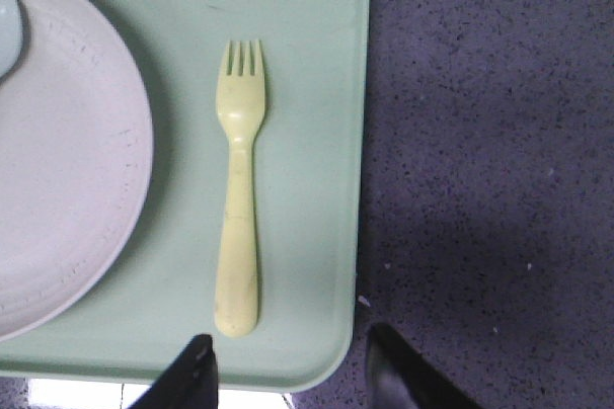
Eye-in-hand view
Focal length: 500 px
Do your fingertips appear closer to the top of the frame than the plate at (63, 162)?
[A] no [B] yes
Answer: A
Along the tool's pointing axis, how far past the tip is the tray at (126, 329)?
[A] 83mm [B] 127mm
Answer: B
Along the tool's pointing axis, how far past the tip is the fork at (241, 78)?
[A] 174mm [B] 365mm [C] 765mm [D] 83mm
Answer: A
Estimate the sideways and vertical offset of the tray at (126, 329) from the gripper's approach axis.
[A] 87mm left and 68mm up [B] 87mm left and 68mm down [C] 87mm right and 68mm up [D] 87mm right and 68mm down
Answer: B
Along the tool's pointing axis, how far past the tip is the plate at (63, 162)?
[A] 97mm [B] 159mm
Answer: B
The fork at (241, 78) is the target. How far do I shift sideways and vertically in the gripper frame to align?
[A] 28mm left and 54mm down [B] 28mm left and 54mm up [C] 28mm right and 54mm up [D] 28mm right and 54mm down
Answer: B
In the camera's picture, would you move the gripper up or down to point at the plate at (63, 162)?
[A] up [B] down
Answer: A
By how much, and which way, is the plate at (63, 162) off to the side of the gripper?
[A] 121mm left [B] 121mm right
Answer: A
